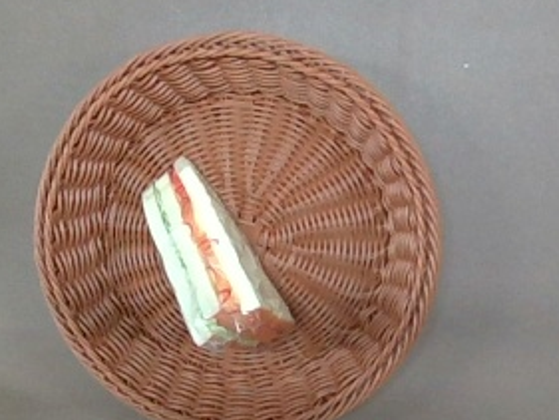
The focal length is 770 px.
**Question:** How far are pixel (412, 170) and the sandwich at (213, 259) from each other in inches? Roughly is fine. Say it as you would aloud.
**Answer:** six inches

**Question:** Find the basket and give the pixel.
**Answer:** (337, 186)

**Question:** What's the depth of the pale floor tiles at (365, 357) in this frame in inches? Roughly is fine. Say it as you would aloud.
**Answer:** not in this picture

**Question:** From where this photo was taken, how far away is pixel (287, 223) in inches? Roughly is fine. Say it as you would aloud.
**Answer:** twenty-three inches

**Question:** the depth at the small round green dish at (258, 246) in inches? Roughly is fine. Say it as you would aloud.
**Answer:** not visible

